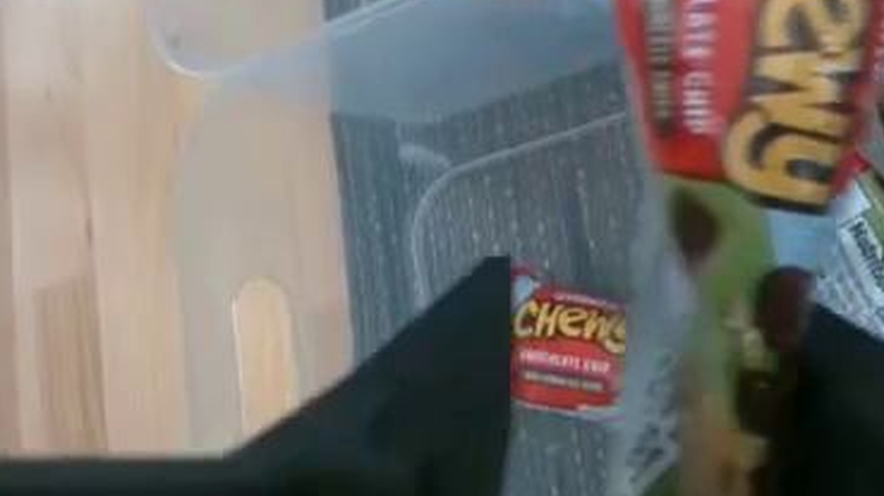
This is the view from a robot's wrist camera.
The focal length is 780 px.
The green-and-red Chewy bar at pixel 743,99 has a depth from the camera of 2.8 inches.
The off-center distance of the green-and-red Chewy bar at pixel 743,99 from the gripper centerline is 0.3 inches right.
In the camera picture, the jaws need to travel toward the green-and-red Chewy bar at pixel 743,99 by going up.
